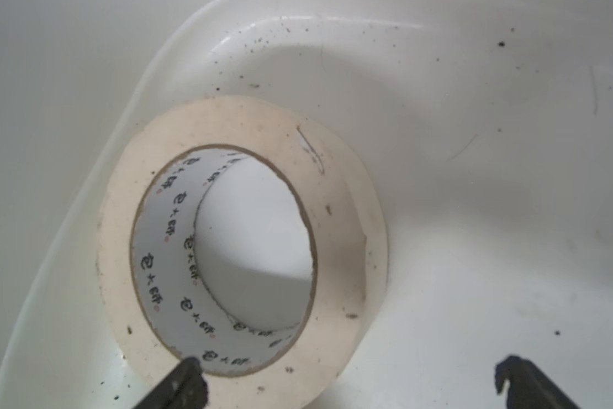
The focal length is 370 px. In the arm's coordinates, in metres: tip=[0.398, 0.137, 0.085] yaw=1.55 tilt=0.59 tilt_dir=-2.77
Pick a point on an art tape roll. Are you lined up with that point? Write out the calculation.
Art tape roll: at (268, 370)
Where the gripper would land: (396, 310)
Gap right in the image ~ -0.041 m
Gap up in the image ~ -0.012 m
Image right, in the arm's axes = (cos(yaw), sin(yaw)) = (cos(1.55), sin(1.55)) = (0.021, 1.000)
Image up, in the arm's axes = (-sin(yaw), cos(yaw)) = (-1.000, 0.021)
Move = gap right * image right + gap up * image up = -0.041 * (0.021, 1.000) + (-0.012) * (-1.000, 0.021) = (0.011, -0.041) m
New position = tip + move = (0.398, 0.137) + (0.011, -0.041) = (0.409, 0.096) m
Length of the move = sqrt(0.011**2 + (-0.041)**2) = 0.042 m
Lined up (within 0.02 m)? 0.042 >= 0.02, so no
